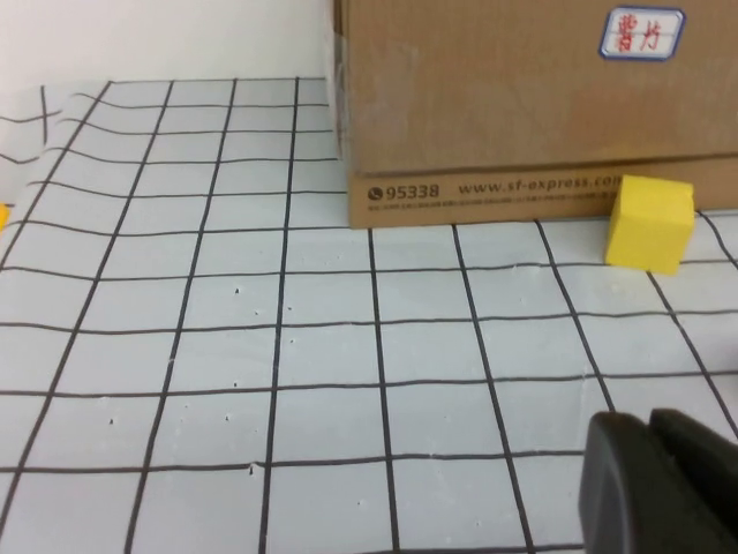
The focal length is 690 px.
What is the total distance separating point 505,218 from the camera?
401 mm

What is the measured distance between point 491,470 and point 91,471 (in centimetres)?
15.8

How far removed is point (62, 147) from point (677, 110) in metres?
0.376

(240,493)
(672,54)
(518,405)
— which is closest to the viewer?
(240,493)

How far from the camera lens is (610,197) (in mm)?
397

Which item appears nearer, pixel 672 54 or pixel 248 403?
pixel 248 403

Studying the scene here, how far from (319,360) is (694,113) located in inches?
9.06

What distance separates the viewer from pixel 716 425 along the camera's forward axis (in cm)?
29.3

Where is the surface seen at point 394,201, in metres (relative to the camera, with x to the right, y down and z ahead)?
(0.016, -0.047, 0.386)

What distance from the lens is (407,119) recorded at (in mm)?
349

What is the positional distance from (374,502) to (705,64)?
26.2cm

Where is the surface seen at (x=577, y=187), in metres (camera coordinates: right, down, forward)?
(0.118, -0.055, 0.390)

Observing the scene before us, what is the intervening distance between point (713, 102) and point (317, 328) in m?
0.231

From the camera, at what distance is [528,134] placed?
1.186ft

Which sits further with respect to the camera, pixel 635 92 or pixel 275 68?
pixel 275 68

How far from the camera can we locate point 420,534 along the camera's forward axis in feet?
0.839

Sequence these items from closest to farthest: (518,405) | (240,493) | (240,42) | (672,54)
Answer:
(240,493)
(518,405)
(672,54)
(240,42)

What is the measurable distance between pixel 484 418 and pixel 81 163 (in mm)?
316

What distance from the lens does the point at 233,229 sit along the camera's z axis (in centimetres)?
40.2

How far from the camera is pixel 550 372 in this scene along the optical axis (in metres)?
0.315

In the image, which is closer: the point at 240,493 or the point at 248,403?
the point at 240,493

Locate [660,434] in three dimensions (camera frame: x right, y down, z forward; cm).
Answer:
(4.2, 2.1, 10.1)

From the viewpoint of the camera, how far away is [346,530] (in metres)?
0.257
